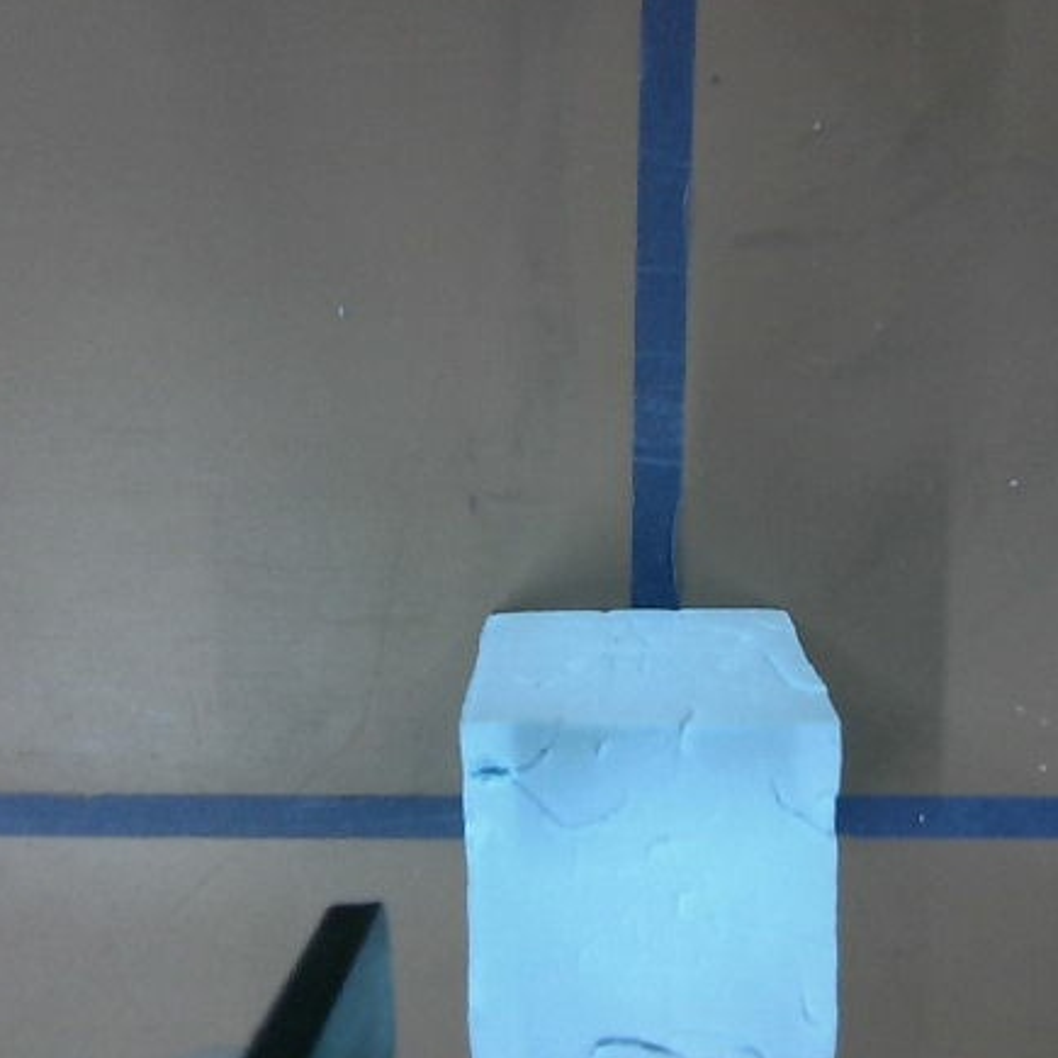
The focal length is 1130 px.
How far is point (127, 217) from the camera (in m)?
0.211
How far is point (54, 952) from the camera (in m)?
0.241
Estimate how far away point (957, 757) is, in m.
0.238
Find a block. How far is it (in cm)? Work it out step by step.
Position in the image: (650, 747)
Edge pixels: (465, 841), (835, 841)
Apparent size = 835 - 465 = 370 px
Real size ≈ 5.8 cm
Depth = focal length · real size / apparent size = 1130 · 5.8 / 370 = 17.7 cm
